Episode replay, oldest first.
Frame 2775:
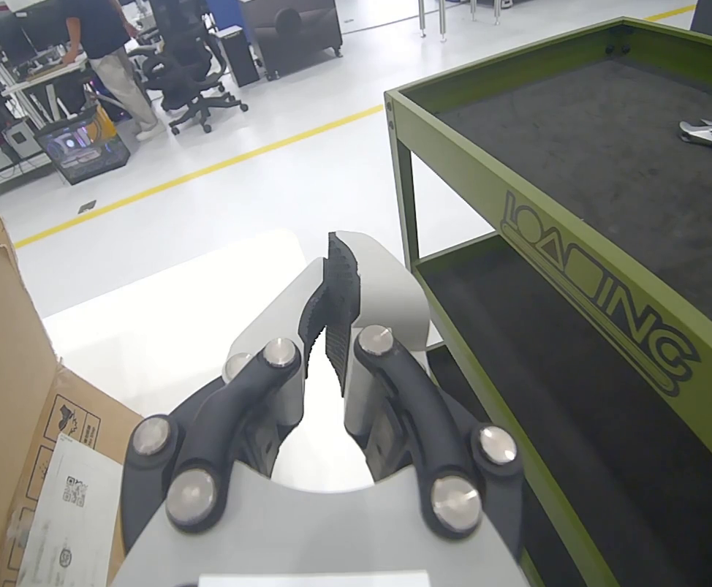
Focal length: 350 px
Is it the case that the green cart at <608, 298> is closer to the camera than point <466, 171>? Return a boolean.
True

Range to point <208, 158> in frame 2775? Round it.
79 inches.

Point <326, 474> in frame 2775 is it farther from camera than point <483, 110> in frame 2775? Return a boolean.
False

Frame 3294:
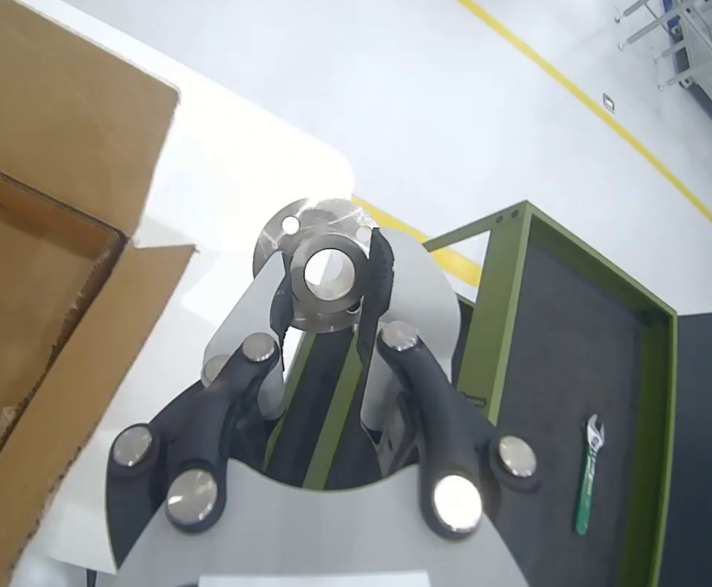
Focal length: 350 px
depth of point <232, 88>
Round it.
43 inches.

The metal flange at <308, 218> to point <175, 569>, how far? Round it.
4 inches.

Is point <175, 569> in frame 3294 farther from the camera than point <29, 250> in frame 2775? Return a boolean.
False

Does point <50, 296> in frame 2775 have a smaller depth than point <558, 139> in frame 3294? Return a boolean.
True

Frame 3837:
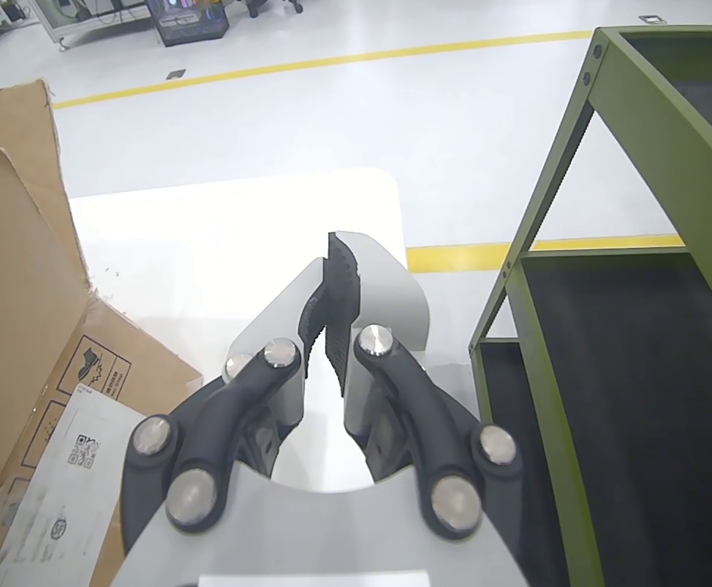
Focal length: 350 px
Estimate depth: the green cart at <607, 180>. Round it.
48 inches.

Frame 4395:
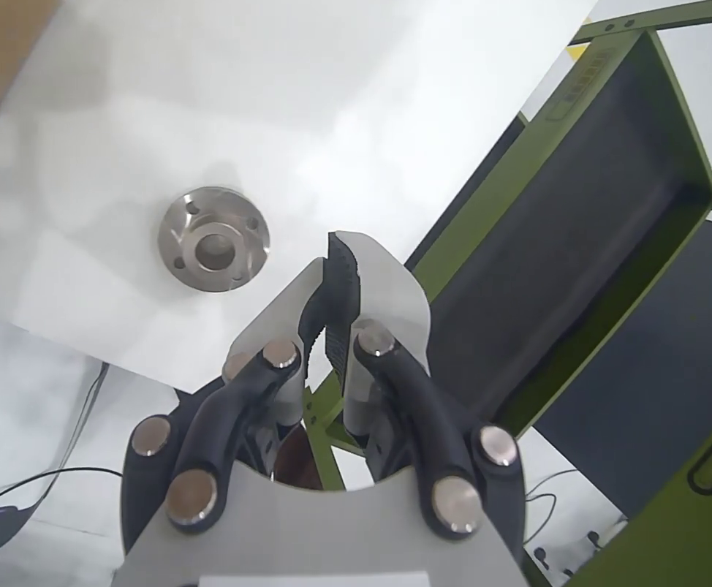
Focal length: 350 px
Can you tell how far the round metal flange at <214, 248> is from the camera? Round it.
7 inches.

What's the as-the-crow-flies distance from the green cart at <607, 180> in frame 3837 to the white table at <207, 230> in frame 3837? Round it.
54 inches.

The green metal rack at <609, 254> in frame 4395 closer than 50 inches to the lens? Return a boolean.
True

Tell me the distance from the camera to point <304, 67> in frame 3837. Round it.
74 inches.

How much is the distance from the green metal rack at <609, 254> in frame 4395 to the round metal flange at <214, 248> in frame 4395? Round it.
25 inches.

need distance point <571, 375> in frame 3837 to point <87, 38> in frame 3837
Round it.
164 inches.

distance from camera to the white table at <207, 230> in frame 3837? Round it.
17 inches.

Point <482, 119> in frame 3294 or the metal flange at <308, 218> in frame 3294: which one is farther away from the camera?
Point <482, 119> in frame 3294.

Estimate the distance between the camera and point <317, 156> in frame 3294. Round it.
20 inches.

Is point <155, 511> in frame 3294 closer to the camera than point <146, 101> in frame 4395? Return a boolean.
True

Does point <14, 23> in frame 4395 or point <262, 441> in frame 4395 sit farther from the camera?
Point <14, 23> in frame 4395.

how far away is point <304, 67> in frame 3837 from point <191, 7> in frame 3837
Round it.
45 inches.

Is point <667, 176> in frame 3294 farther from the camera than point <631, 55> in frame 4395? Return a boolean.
True

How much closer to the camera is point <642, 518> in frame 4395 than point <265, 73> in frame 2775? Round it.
99 inches.

